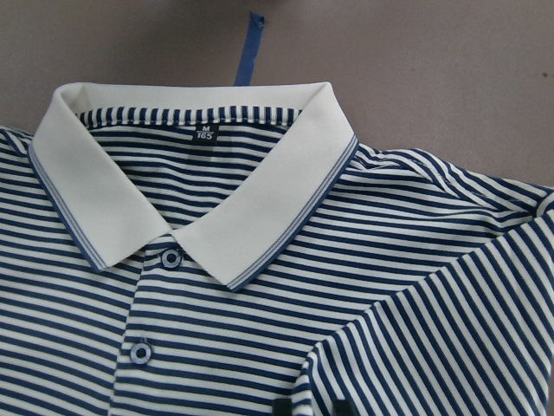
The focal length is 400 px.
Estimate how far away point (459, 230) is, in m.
0.214
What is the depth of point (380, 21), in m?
0.264
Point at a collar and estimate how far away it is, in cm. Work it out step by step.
Pixel: (110, 220)
Endpoints: (45, 187), (331, 186)
Size in pixels = sqrt((331 - 45)^2 + (187 - 186)^2) = 286 px
True size ≈ 16.2 cm
Distance = focal length * true size / size in pixels = 400 * 16.2 / 286 = 22.7 cm
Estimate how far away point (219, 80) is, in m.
0.256
